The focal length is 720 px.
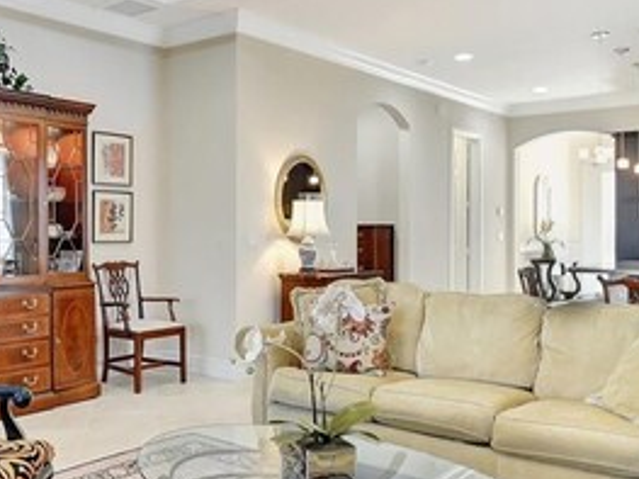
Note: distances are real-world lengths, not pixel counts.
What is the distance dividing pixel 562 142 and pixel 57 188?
9.91 m

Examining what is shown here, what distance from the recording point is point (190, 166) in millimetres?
6154

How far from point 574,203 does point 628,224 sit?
2976mm

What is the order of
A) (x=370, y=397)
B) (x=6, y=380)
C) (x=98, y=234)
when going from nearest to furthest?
(x=370, y=397)
(x=6, y=380)
(x=98, y=234)

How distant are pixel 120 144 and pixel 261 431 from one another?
3655 mm

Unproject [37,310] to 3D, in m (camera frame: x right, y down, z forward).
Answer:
(-1.92, 0.48, 4.65)

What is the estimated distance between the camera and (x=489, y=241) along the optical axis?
34.4 ft

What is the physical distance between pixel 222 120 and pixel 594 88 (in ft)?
18.9

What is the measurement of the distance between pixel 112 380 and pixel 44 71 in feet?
8.34

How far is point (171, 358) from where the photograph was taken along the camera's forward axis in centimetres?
624

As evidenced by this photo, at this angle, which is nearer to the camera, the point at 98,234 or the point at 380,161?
the point at 98,234

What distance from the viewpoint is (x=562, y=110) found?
10.8 metres

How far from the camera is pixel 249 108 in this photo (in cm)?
603

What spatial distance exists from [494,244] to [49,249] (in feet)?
23.3

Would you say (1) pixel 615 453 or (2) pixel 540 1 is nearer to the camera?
(1) pixel 615 453

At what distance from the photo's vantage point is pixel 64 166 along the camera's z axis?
198 inches

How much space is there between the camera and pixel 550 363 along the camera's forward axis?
366 cm

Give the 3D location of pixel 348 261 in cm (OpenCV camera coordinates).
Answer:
(23, 21, 734)

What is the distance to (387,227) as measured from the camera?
8708 mm

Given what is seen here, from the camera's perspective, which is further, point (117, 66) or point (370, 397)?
point (117, 66)

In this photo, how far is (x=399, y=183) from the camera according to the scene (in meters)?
8.87

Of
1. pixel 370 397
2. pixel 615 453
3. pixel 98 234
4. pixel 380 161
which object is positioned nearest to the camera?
pixel 615 453

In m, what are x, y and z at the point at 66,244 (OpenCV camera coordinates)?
(-1.87, 0.04, 5.10)
